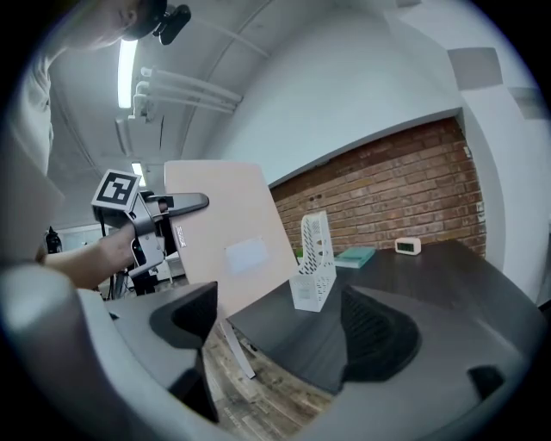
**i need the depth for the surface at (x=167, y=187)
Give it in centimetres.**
19 centimetres

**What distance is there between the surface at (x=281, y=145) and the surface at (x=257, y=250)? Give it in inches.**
39 inches

